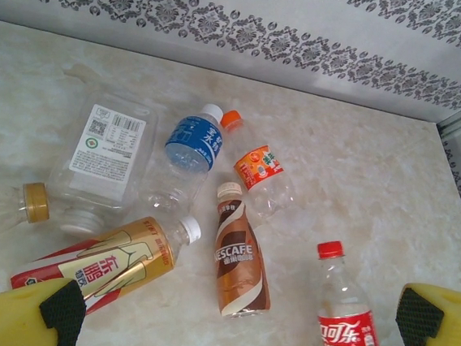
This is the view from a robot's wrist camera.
whats the distance gripper tips -> the orange-label bottle near (x=258, y=169)
(in centimeters) -> Roughly 33.0 centimetres
Horizontally speaking, is the blue-label bottle near (x=192, y=141) right of the tool tip? -> Nope
In the wrist camera image, what side-to-side and up-down translation aligns the tool tip with the red-label bottle near (x=344, y=328)? (in centimeters) -> Right: 11.7 centimetres; down: 22.9 centimetres
How long is a straight line from the fingertips to the gold-capped bottle near (x=12, y=206)? (in centimeters) -> Roughly 30.3 centimetres
For the next grasp on the gold-and-red bottle near (x=105, y=263), shift left or shift right? -> Left
How much more forward travel do the fingers need to be level with the red-label bottle near (x=344, y=328)? (in centimeters) -> Roughly 17.5 centimetres
How far do the arm's fingertips sit from the brown nescafe bottle near (x=239, y=263)? (in centimeters) -> Roughly 27.1 centimetres
